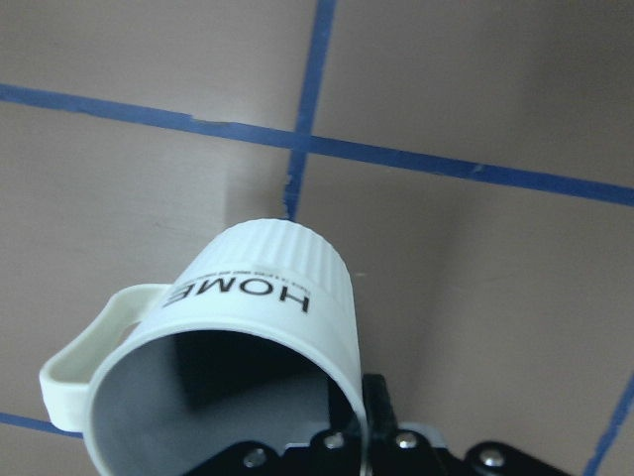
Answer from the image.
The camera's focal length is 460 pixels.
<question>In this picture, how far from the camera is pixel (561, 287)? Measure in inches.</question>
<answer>11.1</answer>
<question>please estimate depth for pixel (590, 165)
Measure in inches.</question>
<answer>10.2</answer>
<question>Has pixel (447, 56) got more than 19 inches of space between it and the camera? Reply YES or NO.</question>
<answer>NO</answer>
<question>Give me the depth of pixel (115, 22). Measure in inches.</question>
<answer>9.9</answer>
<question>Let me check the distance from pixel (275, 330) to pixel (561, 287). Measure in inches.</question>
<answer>8.9</answer>
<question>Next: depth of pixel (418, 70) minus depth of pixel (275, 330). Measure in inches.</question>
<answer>5.0</answer>
